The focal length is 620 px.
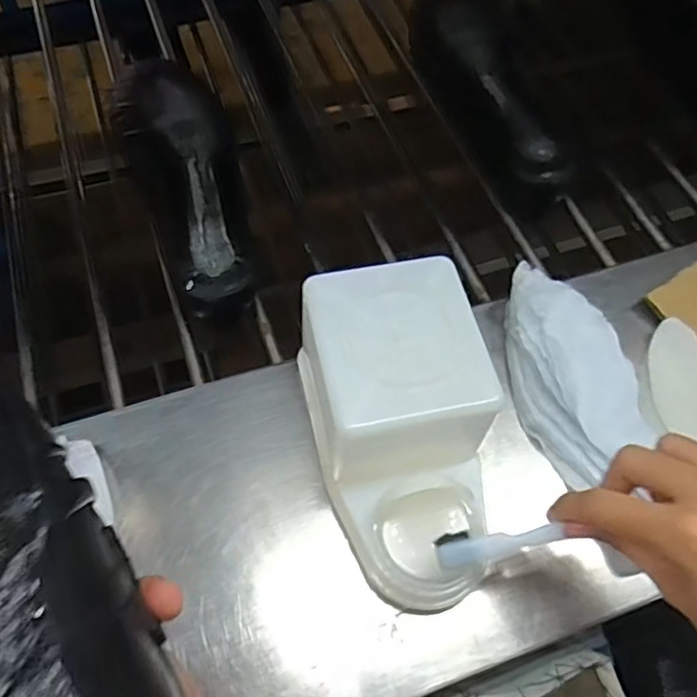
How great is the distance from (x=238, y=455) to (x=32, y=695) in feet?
0.93

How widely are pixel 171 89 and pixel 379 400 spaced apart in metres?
0.40

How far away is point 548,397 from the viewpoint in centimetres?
43.6

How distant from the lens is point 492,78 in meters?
0.61

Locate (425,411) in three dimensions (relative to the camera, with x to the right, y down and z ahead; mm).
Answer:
(41, 34, 335)

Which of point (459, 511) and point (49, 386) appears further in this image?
point (49, 386)

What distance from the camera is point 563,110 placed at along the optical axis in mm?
709

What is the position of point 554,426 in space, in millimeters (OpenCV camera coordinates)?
(143, 54, 434)

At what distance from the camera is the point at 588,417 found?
1.386 feet

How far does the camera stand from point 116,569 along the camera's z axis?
7.93 inches

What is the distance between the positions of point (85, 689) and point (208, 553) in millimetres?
237

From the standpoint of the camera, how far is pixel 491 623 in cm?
38.1

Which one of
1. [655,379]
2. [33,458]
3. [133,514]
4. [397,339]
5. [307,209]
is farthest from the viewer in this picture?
[307,209]

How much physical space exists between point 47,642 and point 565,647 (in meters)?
0.43

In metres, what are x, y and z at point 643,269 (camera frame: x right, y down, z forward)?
(0.246, -0.066, 0.528)

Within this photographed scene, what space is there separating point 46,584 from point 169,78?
525mm

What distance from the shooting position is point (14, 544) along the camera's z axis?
0.17m

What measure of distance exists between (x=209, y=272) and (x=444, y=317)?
0.705 ft

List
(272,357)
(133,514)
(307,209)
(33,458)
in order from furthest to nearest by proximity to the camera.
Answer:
(307,209), (272,357), (133,514), (33,458)

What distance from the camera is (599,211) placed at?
66.9cm

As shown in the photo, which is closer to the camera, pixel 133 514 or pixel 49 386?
pixel 133 514

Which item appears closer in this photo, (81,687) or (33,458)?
(81,687)

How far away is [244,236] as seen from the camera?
0.53 metres
